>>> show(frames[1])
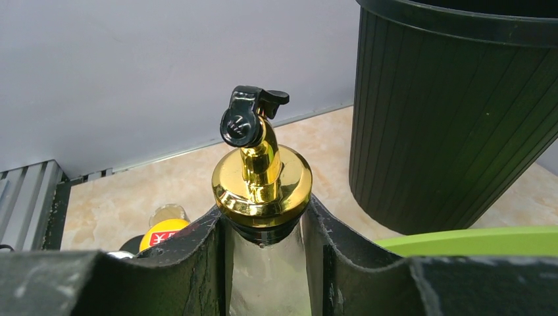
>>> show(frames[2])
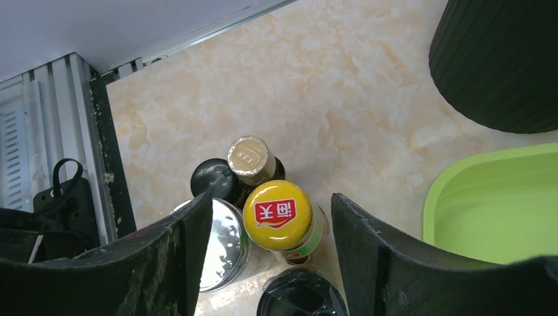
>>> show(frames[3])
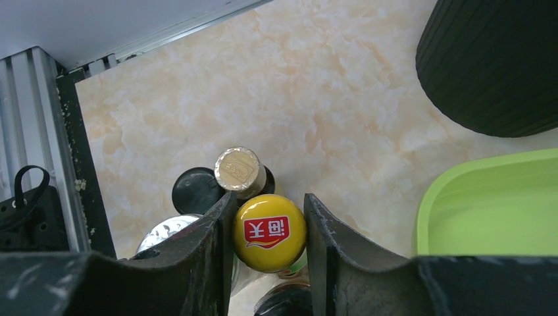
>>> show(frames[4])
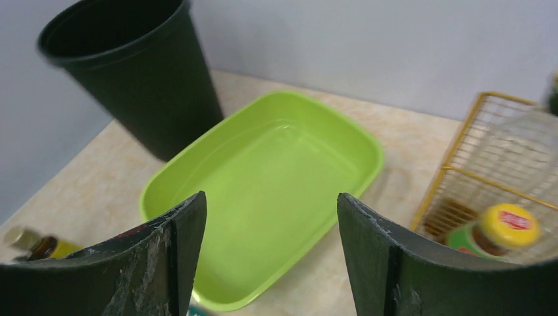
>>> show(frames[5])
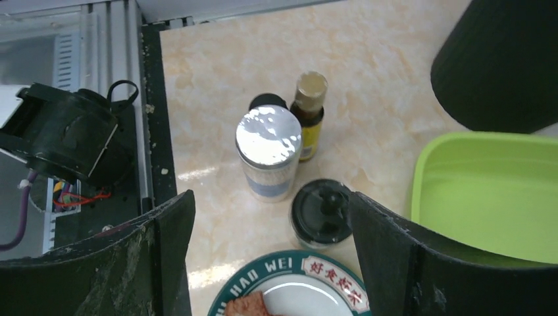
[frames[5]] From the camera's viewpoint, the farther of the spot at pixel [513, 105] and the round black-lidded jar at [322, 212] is the spot at pixel [513, 105].
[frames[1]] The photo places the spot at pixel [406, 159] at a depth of 28.7 centimetres.
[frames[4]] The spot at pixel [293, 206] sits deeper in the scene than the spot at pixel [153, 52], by 9.8 centimetres.
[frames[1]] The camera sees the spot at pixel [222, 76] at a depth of 52.2 centimetres.
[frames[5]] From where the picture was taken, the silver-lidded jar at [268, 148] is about 23.7 centimetres away.
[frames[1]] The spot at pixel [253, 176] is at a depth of 8.9 centimetres.
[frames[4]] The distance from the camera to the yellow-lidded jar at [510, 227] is 20.4 centimetres.
